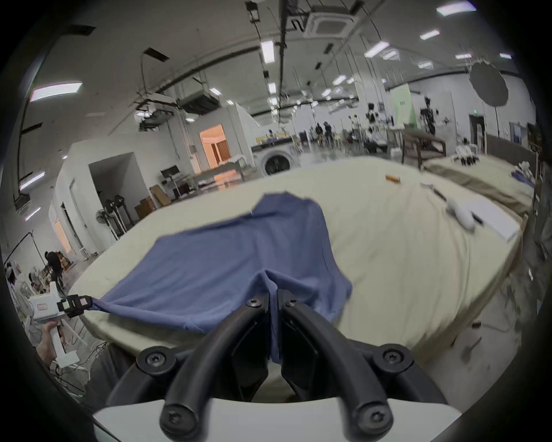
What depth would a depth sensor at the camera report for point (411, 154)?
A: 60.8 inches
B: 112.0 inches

A: 60.8 inches

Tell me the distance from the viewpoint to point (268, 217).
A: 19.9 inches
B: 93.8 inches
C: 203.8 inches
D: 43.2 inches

A: 19.9 inches

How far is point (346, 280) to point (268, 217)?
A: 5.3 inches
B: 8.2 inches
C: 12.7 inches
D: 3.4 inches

C: 12.7 inches

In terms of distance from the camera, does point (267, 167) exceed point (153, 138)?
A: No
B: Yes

A: No

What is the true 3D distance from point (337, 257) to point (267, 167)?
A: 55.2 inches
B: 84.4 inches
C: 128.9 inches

B: 84.4 inches

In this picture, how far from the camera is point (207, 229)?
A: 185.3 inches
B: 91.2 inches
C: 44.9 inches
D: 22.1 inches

D: 22.1 inches

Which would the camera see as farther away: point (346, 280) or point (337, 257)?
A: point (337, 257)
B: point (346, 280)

A: point (337, 257)

